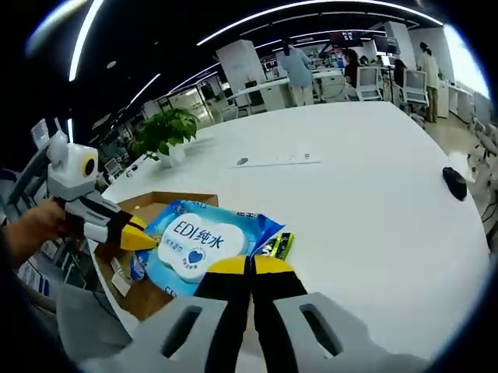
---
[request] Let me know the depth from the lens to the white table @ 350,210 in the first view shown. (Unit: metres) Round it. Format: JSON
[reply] {"estimate_m": 0.26}
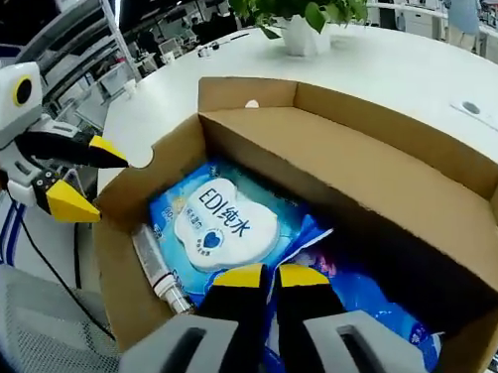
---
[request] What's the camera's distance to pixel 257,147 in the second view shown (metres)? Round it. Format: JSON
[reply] {"estimate_m": 0.14}
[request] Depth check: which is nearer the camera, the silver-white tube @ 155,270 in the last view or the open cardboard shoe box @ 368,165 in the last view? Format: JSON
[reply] {"estimate": "open cardboard shoe box"}
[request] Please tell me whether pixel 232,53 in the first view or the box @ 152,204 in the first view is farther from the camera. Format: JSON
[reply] {"estimate": "pixel 232,53 in the first view"}
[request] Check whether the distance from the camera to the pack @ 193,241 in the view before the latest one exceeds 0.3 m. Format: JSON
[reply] {"estimate": false}
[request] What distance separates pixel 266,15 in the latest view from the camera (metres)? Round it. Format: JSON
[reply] {"estimate_m": 0.40}
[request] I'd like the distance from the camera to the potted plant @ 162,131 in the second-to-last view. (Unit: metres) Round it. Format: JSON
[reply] {"estimate_m": 0.65}
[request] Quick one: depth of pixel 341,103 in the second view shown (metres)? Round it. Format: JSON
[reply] {"estimate_m": 0.22}
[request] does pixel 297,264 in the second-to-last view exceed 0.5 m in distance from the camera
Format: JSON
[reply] {"estimate": false}
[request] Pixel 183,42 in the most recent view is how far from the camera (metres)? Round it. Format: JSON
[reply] {"estimate_m": 4.58}
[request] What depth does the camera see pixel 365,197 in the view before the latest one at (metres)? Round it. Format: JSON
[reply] {"estimate_m": 0.26}
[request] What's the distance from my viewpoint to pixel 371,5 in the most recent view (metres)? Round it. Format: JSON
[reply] {"estimate_m": 1.87}
